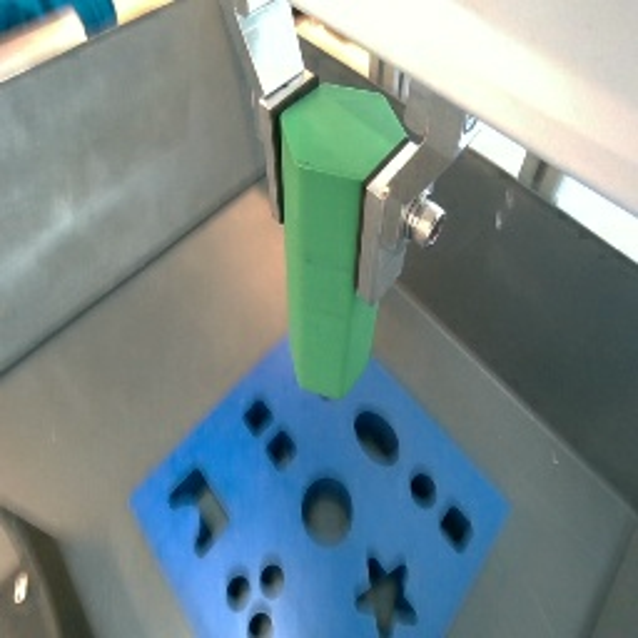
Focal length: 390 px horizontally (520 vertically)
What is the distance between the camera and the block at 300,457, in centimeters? 33.3
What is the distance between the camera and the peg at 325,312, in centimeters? 14.7
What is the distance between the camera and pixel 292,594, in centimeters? 28.7
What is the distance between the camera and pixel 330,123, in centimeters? 12.4
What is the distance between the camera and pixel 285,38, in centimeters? 12.4
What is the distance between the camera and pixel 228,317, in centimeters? 45.5
